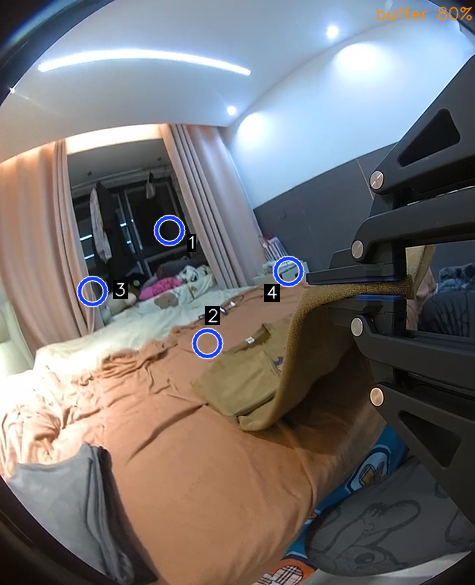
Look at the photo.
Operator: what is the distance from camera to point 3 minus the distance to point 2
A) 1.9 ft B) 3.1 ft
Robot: A
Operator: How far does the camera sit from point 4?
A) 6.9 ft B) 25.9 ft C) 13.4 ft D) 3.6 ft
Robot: A
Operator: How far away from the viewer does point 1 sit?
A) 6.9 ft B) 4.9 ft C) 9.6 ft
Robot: C
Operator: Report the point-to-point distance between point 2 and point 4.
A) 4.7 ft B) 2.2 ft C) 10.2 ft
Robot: A
